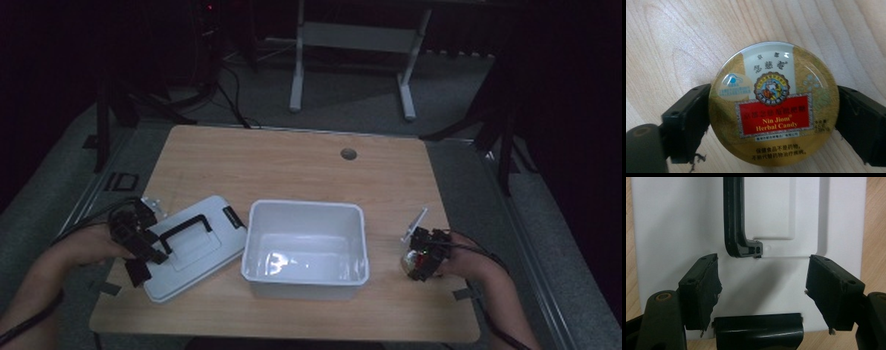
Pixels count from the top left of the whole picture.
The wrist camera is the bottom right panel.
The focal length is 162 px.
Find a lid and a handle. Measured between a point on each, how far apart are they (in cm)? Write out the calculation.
Lid: at (683, 219), depth ≈ 11.9 cm
Handle: at (736, 216), depth ≈ 7.9 cm
Difference in the image plane ≈ 4.3 cm
Depth difference = 11.9 - 7.9 = 4.0 cm
Total distance = sqrt(difference in the image plane^2 + depth difference^2) = sqrt(4.3^2 + 4.0^2) = 5.9 cm
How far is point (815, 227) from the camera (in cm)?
13.2
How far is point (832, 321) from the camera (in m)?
0.076
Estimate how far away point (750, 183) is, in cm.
12.2
